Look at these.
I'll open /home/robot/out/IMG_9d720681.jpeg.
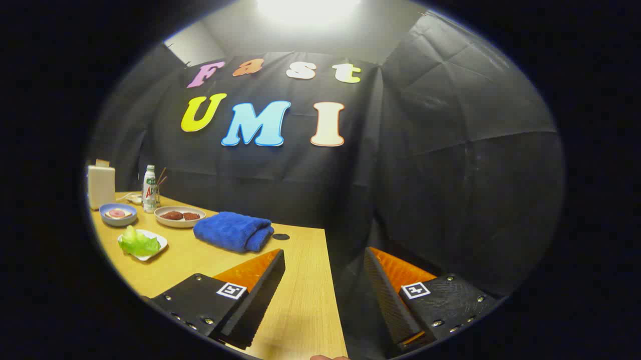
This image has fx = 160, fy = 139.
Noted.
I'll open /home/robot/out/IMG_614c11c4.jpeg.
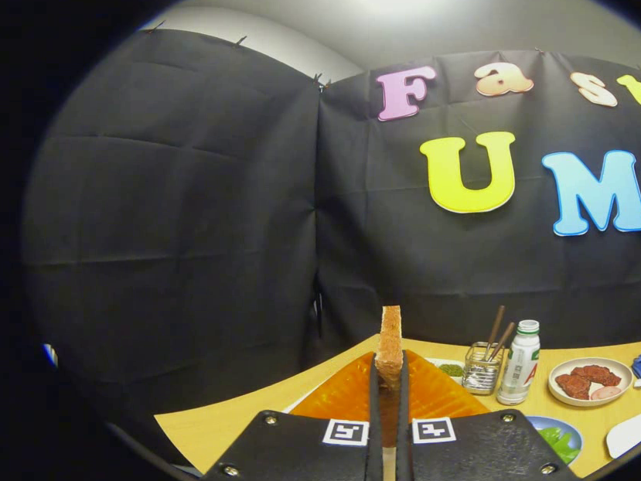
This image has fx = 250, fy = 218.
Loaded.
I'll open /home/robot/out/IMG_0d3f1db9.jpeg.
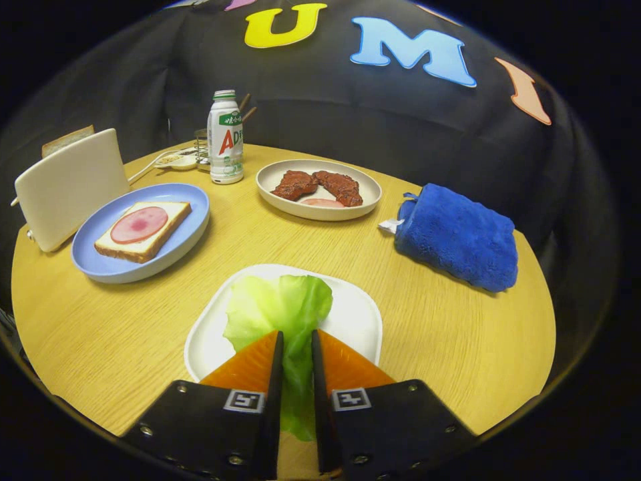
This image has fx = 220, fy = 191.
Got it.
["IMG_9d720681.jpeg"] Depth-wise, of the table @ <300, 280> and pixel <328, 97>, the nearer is the table @ <300, 280>.
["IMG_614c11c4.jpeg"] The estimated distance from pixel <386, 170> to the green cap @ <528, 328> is 71.3 centimeters.
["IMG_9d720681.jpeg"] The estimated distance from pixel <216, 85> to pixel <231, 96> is 25.1 centimeters.
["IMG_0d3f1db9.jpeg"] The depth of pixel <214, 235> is 24.0 centimeters.
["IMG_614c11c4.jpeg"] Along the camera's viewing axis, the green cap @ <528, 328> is 25.7 centimeters out.
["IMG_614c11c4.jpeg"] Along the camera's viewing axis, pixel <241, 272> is 77.9 centimeters out.
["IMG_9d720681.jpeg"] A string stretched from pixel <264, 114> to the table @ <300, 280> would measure 81.6 centimeters.
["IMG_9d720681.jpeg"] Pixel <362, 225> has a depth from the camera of 76.3 centimeters.
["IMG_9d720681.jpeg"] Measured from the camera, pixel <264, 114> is 71.3 centimeters away.
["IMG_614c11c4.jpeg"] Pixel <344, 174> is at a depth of 91.0 centimeters.
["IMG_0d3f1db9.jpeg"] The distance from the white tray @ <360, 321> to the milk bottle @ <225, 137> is 35.7 centimeters.
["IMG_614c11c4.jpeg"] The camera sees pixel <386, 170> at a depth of 81.2 centimeters.
